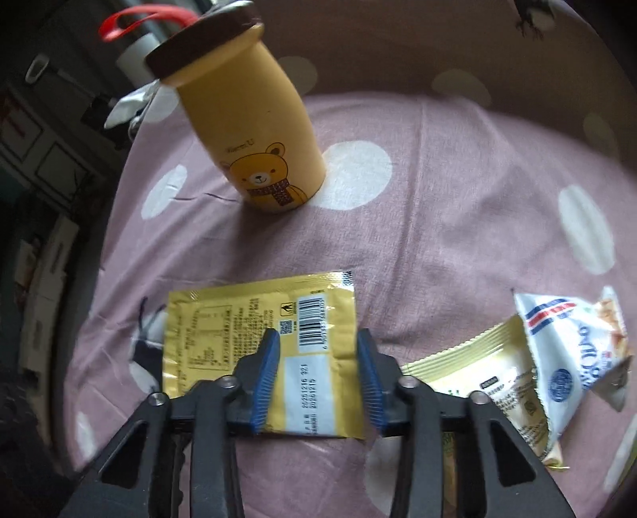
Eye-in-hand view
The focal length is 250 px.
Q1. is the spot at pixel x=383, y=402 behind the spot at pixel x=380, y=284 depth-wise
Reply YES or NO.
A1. NO

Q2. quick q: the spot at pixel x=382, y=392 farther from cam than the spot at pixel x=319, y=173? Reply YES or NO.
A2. NO

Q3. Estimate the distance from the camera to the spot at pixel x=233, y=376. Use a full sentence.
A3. The spot at pixel x=233, y=376 has a depth from the camera of 8.3cm.

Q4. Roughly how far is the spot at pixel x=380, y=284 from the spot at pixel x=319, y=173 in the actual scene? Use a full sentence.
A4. The vector from the spot at pixel x=380, y=284 to the spot at pixel x=319, y=173 has a length of 7.8cm.

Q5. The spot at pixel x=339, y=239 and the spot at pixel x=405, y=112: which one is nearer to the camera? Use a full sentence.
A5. Of the spot at pixel x=339, y=239 and the spot at pixel x=405, y=112, the lower depth value goes to the spot at pixel x=339, y=239.

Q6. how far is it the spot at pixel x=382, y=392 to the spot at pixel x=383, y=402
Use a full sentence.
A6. The straight-line distance between the spot at pixel x=382, y=392 and the spot at pixel x=383, y=402 is 0.4cm.

